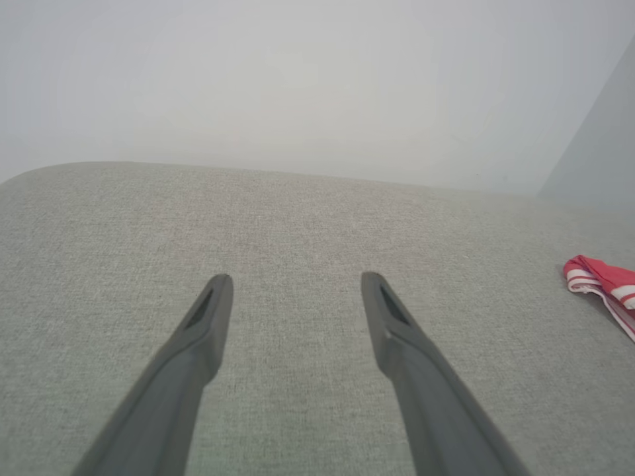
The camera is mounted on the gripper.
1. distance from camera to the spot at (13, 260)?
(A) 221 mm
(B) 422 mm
A
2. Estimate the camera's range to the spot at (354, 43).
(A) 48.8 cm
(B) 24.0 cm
A
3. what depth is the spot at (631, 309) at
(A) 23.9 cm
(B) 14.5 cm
A
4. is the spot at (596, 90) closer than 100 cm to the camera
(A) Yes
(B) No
A
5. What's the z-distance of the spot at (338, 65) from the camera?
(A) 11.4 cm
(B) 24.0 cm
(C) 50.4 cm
C
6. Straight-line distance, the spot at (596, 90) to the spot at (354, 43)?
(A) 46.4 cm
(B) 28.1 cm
A
